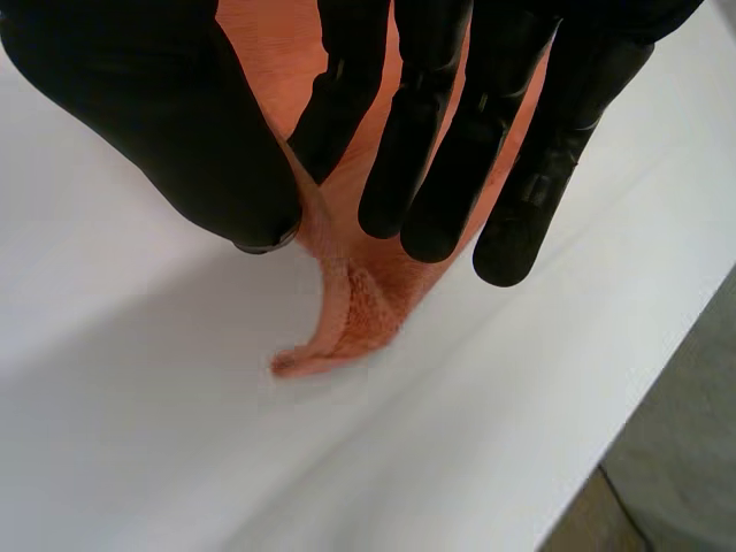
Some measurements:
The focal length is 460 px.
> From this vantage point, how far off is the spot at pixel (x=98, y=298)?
0.199m.
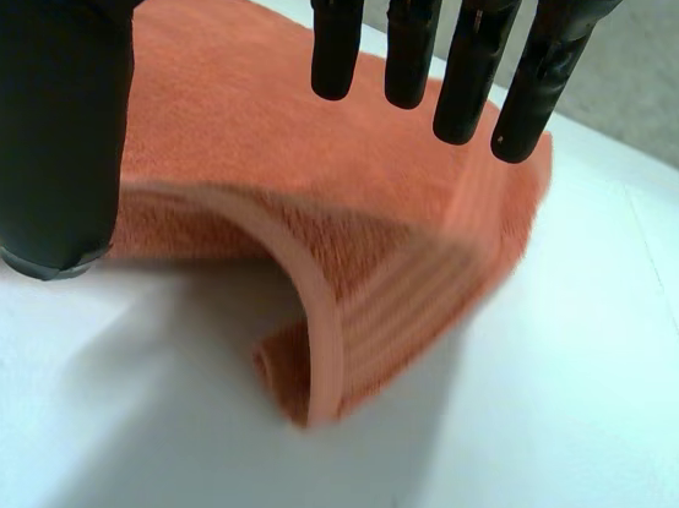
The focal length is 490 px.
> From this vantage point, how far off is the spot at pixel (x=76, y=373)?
0.133m.
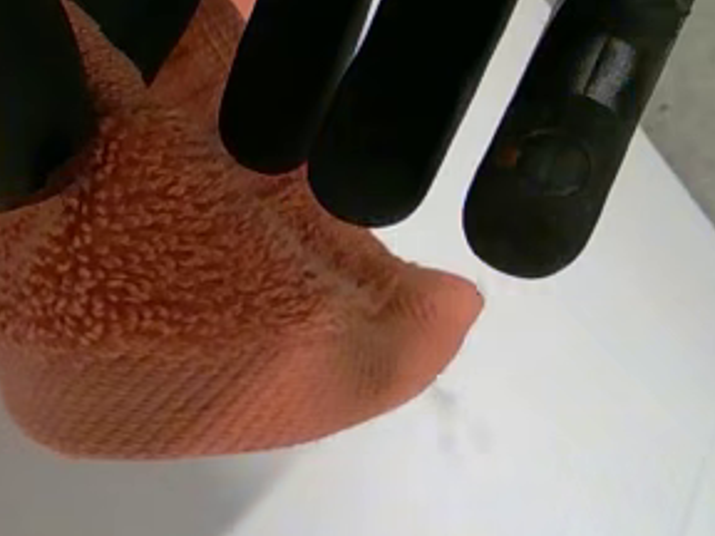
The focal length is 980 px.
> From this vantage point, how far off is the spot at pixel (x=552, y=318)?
0.411m.
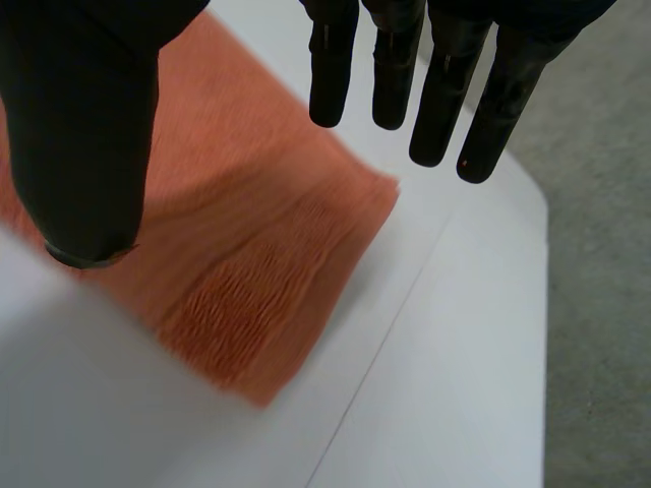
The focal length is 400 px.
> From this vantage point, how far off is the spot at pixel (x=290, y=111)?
0.283m.
